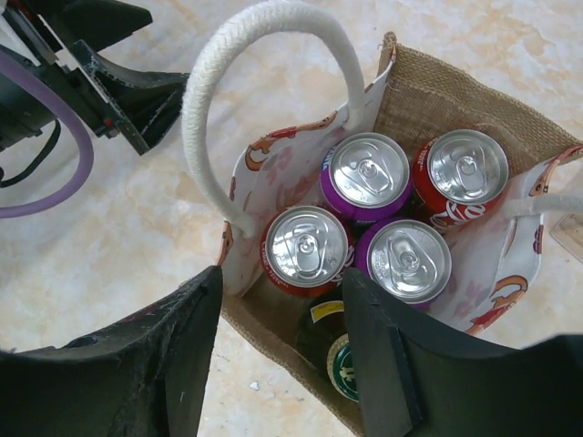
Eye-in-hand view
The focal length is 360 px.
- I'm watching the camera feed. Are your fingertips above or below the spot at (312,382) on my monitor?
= above
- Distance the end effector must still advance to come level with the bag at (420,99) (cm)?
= 14.2
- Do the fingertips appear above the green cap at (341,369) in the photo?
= yes
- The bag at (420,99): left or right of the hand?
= right
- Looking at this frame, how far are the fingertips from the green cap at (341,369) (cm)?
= 5.6
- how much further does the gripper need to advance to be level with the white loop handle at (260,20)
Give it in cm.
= 4.2
